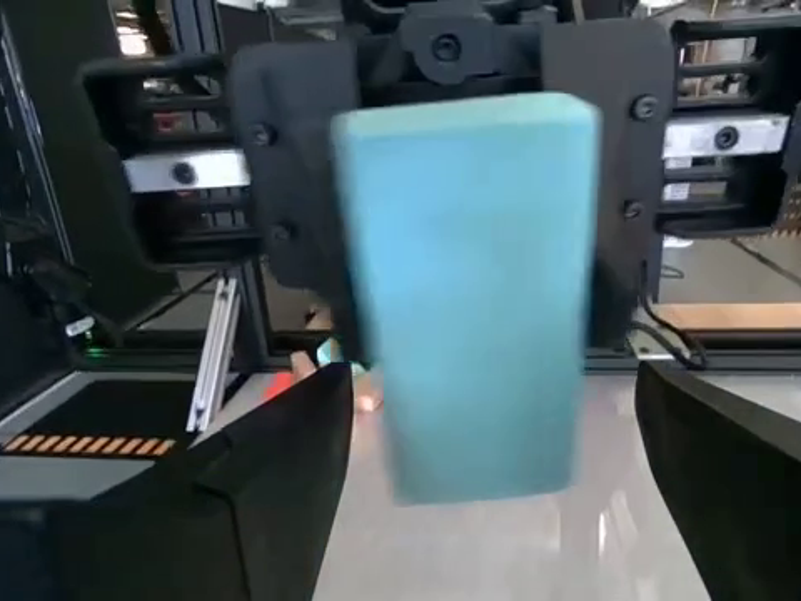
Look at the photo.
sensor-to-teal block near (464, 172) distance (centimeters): 6.3
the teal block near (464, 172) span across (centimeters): 3.1
